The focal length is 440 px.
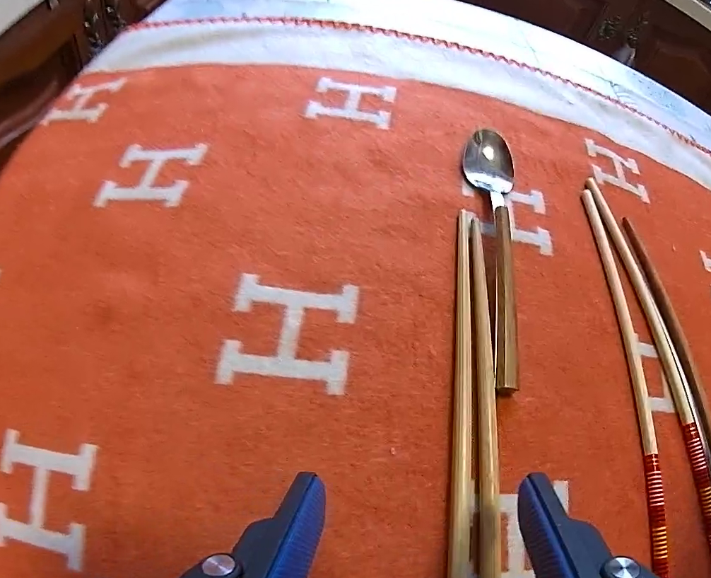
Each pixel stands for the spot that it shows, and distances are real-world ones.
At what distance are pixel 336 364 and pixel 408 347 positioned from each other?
0.028 m

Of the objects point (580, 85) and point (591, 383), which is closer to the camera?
point (591, 383)

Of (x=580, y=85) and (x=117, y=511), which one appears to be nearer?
(x=117, y=511)

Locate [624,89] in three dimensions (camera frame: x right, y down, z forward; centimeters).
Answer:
(24.9, -21.3, 33.8)

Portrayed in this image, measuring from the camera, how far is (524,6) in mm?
637

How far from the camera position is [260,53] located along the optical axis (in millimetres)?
258

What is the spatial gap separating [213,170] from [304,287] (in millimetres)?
79

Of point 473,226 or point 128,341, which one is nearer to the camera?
point 128,341

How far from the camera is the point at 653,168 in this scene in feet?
0.853

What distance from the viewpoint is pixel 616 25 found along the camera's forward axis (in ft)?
2.002

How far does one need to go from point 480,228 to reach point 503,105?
0.121 metres

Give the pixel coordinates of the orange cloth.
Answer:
(206, 233)

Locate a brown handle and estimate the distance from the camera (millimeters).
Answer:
[506, 301], 165 millimeters

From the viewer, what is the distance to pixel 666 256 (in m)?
0.211

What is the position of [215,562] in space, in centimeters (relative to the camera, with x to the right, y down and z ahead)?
(-3.0, 5.3, 7.2)

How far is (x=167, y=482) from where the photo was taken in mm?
123

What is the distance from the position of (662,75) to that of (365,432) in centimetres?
96.0

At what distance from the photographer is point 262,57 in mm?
254

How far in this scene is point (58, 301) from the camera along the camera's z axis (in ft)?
0.498
